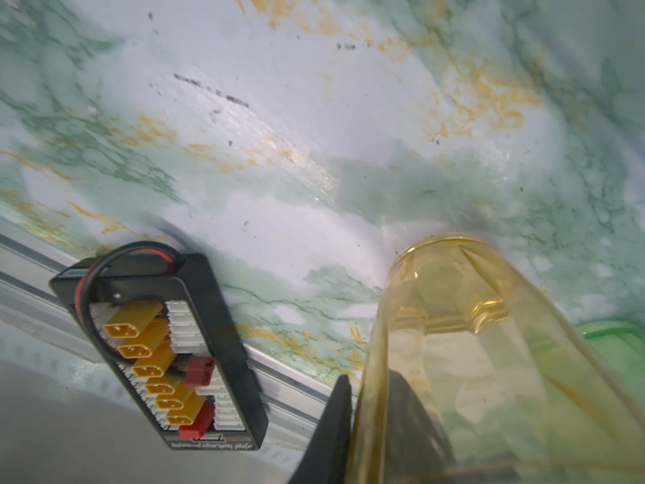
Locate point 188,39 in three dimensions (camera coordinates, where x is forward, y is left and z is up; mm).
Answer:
(101, 45, 66)

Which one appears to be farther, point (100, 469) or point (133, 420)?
point (100, 469)

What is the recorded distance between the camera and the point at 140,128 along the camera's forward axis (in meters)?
0.123

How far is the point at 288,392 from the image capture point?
204 mm

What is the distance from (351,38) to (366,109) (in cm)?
2.1

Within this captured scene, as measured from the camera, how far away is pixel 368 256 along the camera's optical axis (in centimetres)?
13.0

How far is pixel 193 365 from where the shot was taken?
6.10 inches

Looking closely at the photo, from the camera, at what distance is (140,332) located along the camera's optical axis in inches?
5.76

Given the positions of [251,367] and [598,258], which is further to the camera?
[251,367]

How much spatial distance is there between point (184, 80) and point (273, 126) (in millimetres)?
34

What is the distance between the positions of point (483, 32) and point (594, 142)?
0.057 metres

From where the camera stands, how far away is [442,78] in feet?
0.285

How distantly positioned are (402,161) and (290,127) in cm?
4.6

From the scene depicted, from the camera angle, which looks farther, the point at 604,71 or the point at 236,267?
the point at 236,267

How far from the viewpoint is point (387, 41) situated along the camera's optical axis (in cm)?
8.6

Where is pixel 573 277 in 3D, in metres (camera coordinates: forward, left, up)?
(0.112, -0.121, -0.016)

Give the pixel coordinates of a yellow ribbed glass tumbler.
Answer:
(462, 335)

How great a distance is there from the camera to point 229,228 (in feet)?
0.457
